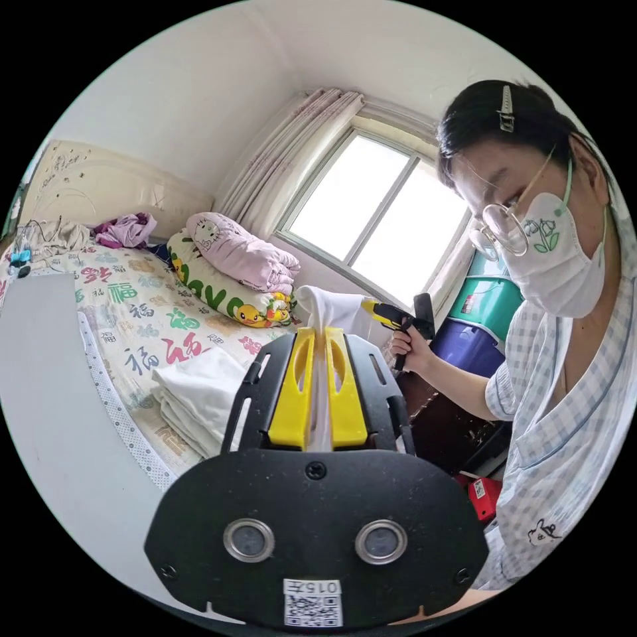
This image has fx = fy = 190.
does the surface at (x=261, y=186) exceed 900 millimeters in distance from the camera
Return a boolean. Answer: True
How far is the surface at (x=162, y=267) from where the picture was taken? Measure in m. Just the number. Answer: 0.80
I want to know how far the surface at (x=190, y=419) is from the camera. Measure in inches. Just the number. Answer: 12
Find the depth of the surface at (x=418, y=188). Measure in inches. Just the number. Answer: 47
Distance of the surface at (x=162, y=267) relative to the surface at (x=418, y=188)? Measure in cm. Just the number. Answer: 194
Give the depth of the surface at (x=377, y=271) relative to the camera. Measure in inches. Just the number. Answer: 56
